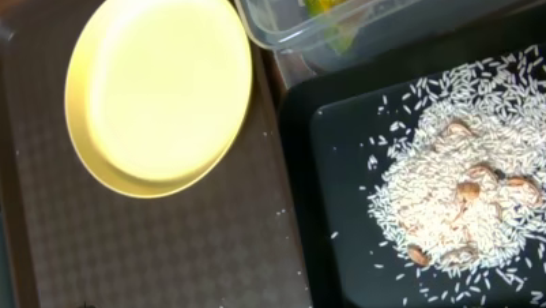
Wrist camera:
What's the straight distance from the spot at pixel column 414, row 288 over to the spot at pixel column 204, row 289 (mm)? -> Approximately 163mm.
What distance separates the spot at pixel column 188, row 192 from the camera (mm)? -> Roughly 365mm.
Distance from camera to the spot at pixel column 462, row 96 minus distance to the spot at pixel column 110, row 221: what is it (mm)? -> -102mm, approximately.
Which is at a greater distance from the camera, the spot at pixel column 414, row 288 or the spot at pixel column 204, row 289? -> I think the spot at pixel column 204, row 289.
